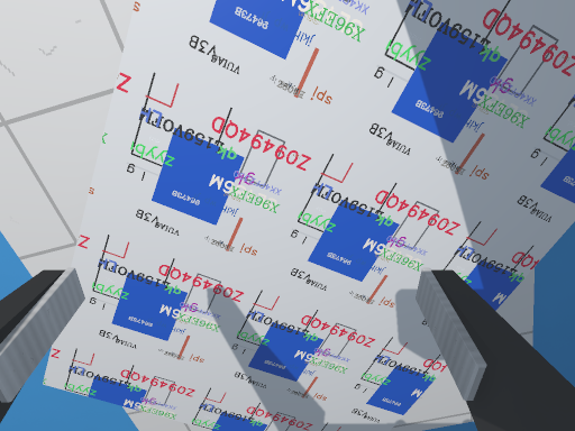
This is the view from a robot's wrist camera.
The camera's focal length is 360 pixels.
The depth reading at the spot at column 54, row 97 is 14.4 cm.
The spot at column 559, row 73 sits 14.2 cm from the camera.
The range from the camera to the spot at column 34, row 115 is 14.7 cm.
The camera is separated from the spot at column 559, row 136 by 15.3 cm.
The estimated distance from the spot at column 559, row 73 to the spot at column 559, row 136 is 2.6 cm.
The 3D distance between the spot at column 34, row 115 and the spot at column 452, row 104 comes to 17.0 cm.
